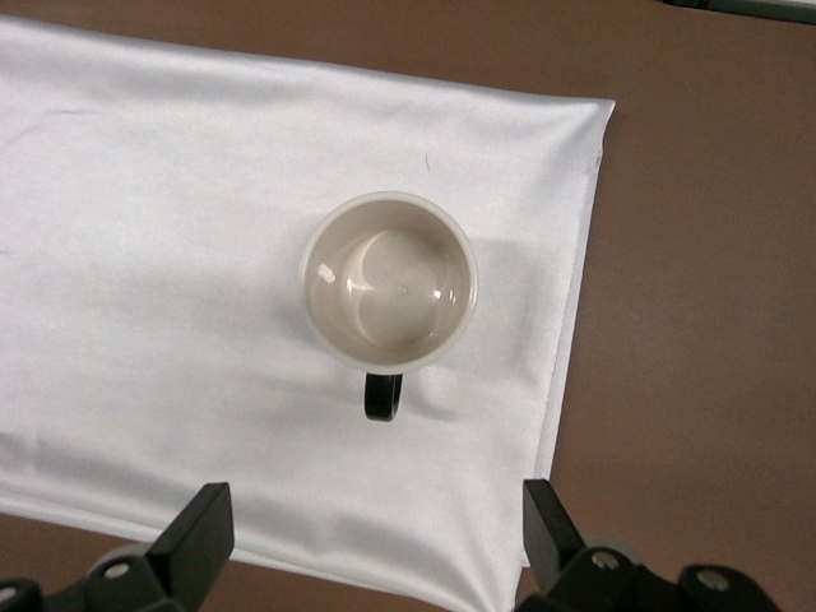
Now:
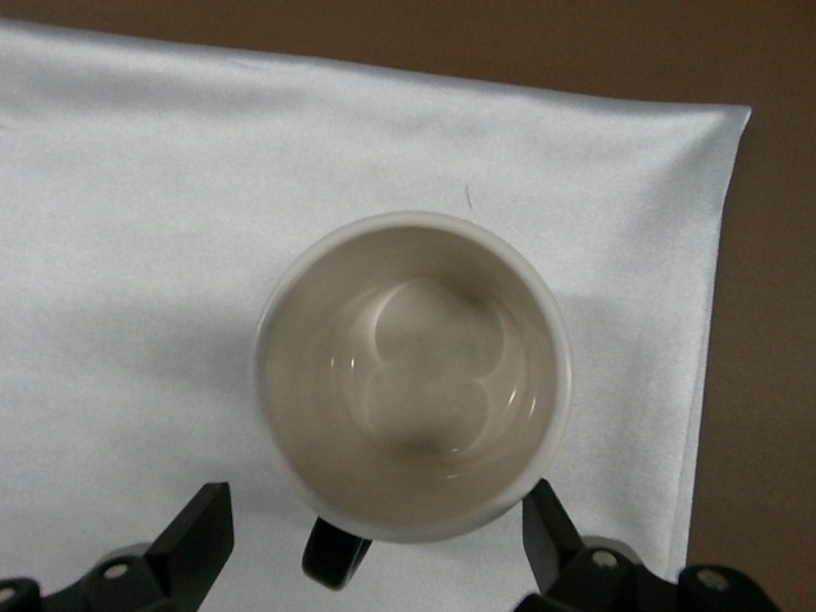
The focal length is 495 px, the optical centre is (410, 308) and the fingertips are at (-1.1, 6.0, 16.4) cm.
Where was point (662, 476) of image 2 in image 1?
[546, 343]
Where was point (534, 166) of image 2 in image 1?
[472, 141]
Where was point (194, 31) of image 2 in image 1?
[232, 41]
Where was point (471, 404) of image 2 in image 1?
[425, 310]
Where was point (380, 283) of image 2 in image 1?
[365, 233]
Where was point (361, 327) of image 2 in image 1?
[353, 263]
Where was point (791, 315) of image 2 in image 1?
[640, 241]
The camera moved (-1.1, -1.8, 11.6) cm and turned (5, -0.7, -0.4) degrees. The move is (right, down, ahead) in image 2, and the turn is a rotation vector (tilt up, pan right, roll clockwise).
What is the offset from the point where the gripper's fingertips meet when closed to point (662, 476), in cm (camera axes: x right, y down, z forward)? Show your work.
Match in image 1: (546, 343)
Lens distortion: small
Without the rotation = (546, 343) rotated by (-5, 0.7, 0.4) degrees = (554, 388)
Parallax in x = 554 - 662 = -108 px
Pixels from centre = 554 - 410 = 144 px
Depth = (focal length × move right - pixels from centre × move ahead) / parallax = (495 × (-1.1) - 144 × 11.6) / (-108) = (-544.5 - 1670.4) / (-108) = -2214.9 / (-108) = 20.5 cm
Right of the camera = (x - centre x) × depth / focal length = (662 - 410) × 20.5 / 495 = 10.4 cm
Down from the camera = (y - centre y) × depth / focal length = (476 - 308) × 20.5 / 495 = 7.0 cm
From the fingertips = (right, down, depth) - fingertips = (10.4, 7.0, 20.5) - (-1.1, 6.0, 16.4) = (11.5, 1.0, 4.1) cm
Between the fingers? no
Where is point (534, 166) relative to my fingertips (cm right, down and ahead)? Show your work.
Match in image 1: (472, 141)
Lens distortion: small
Without the rotation = (472, 141) rotated by (-5, 0.7, 0.4) degrees = (478, 188)
Parallax in x = 478 - 534 = -56 px
Pixels from centre = 478 - 410 = 68 px
Depth = (focal length × move right - pixels from centre × move ahead) / parallax = (495 × (-1.1) - 68 × 11.6) / (-56) = (-544.5 - 788.8) / (-56) = -1333.3 / (-56) = 23.8 cm
Right of the camera = (x - centre x) × depth / focal length = (534 - 410) × 23.8 / 495 = 6.0 cm
Down from the camera = (y - centre y) × depth / focal length = (166 - 308) × 23.8 / 495 = -6.8 cm
From the fingertips = (right, down, depth) - fingertips = (6.0, -6.8, 23.8) - (-1.1, 6.0, 16.4) = (7.1, -12.8, 7.4) cm
Between the fingers? no
